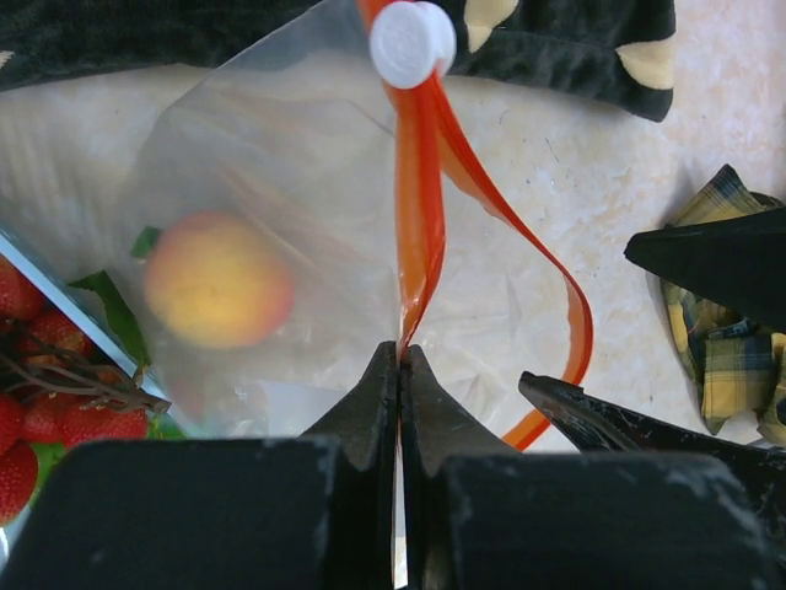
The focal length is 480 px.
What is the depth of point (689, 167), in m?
0.48
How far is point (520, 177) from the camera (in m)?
0.41
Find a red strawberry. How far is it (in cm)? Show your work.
Location: (26, 460)
Opposite edges: (19, 443), (19, 513)
Size in pixels = 513 - 443 = 70 px
Physical size: about 3.3 cm
Depth = focal length * physical size / size in pixels = 480 * 3.3 / 70 = 22.6 cm
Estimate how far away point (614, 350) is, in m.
0.45
